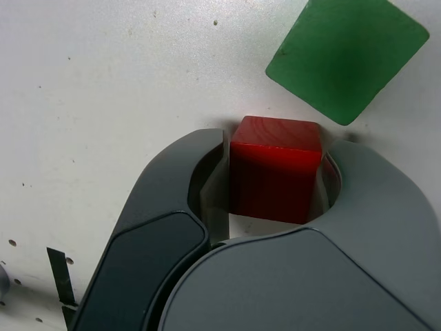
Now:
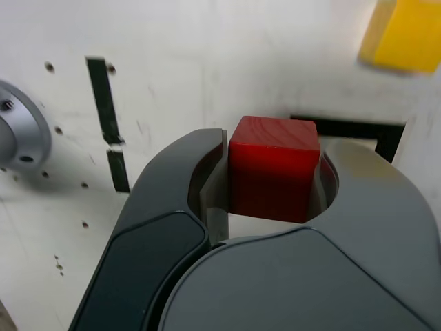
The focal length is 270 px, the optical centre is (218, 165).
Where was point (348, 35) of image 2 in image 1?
hidden
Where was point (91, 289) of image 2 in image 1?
on the gripper
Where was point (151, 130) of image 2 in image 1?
hidden
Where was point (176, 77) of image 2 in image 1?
hidden
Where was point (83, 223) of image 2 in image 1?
out of view
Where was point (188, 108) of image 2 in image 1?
hidden
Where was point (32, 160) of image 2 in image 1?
out of view
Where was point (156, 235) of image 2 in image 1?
on the gripper
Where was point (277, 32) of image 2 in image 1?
hidden
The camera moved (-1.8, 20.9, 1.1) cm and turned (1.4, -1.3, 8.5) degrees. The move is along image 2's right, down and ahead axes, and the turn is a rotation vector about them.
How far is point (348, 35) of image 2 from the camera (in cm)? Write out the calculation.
Match in image 1: hidden, so can't triangulate
Depth by eye ≈ 20.2 cm
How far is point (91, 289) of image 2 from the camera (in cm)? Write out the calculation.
Match in image 1: it moves with the camera, so can't triangulate
Depth by eye ≈ 6.0 cm
